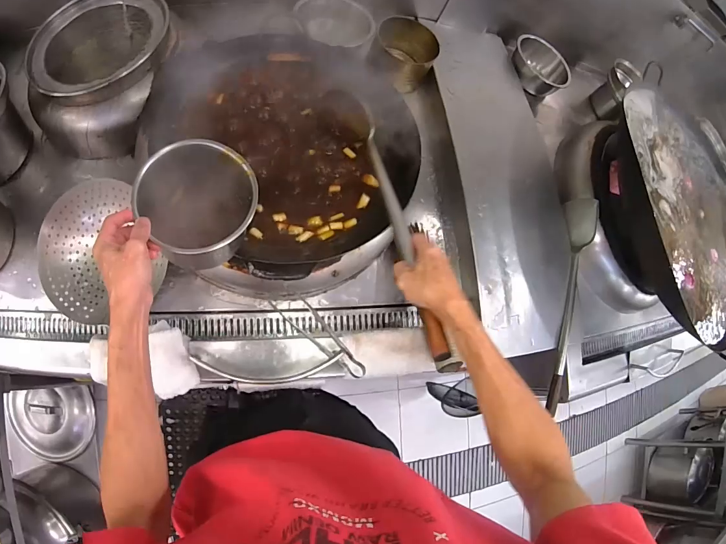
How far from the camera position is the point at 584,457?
5.443 feet

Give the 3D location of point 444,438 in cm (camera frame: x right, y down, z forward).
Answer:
(34.6, 67.4, 149.9)

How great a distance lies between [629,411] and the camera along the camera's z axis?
5.921 feet

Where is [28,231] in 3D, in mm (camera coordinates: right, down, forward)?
(-701, -81, 620)

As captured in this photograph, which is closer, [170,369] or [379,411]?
[170,369]

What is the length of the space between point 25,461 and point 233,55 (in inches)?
53.85

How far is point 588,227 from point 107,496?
3.357ft

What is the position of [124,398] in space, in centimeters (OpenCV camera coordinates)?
(-23.6, 13.3, 33.6)

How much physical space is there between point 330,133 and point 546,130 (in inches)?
30.15

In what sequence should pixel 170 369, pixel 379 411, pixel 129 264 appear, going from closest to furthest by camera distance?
1. pixel 129 264
2. pixel 170 369
3. pixel 379 411

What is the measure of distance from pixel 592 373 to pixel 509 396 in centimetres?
57.3

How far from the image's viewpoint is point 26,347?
0.507m

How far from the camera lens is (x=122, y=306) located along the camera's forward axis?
1.151 feet

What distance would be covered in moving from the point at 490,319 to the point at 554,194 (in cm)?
37.4

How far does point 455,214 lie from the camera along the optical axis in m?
0.848

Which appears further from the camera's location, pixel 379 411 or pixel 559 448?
pixel 379 411

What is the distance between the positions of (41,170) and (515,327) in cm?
107.6

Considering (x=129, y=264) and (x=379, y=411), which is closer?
(x=129, y=264)

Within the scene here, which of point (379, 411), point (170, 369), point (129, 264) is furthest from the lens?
point (379, 411)

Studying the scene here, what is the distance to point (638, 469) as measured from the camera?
1.707m

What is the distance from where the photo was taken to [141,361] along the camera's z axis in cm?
36.6

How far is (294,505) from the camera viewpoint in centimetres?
27.5

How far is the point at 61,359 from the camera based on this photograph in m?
0.514
